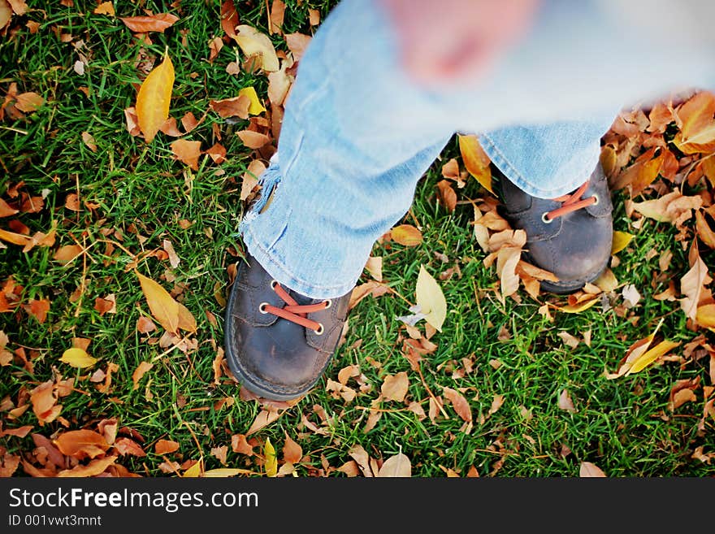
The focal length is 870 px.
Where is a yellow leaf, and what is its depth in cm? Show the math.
Pixel: (155, 99)
Edges: (145, 140), (167, 52)
Span in pixels = √((167 − 145)² + (140 − 52)²) = 91 px
Real span ≈ 8.4 cm
Distance from the camera = focal length × real span / span in pixels = 870 × 8.4 / 91 = 80.3 cm
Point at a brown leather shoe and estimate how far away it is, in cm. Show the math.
Pixel: (279, 334)
Edges: (239, 266), (310, 388)
Span in pixels = √((310 − 239)² + (388 − 266)²) = 141 px
Real span ≈ 13.0 cm
Distance from the camera = focal length × real span / span in pixels = 870 × 13.0 / 141 = 80.2 cm
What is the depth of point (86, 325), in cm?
81.5
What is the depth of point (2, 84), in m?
0.812
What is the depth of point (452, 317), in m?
0.859
